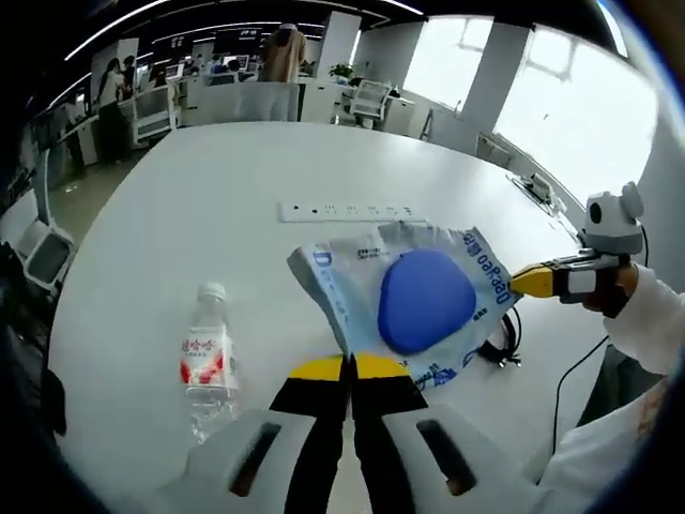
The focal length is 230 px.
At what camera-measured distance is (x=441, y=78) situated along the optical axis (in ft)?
8.228

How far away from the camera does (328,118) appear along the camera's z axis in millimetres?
2645

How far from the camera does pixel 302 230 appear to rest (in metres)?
0.351

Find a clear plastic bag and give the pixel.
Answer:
(353, 268)

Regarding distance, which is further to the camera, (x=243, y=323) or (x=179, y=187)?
(x=179, y=187)

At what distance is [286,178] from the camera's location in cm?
44.7

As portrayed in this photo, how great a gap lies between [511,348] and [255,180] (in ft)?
1.833

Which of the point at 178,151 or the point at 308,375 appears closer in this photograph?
the point at 308,375

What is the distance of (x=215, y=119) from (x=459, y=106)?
9.993 feet

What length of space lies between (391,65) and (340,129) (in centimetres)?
460.4

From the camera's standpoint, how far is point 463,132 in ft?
3.941

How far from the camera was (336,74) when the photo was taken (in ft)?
8.592

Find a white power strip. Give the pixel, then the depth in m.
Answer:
(349, 211), 0.412 m

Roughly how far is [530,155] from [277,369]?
272.4 cm

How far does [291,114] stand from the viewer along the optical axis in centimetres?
80.1

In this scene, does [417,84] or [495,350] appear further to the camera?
[417,84]

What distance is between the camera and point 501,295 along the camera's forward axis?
0.610 feet

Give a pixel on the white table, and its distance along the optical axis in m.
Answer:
[215,193], 0.370 m

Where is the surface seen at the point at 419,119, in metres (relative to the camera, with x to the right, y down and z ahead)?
(1.177, -2.268, 3.181)

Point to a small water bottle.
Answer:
(208,359)

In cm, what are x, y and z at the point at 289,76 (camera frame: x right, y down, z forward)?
(-62.6, -187.4, 177.6)
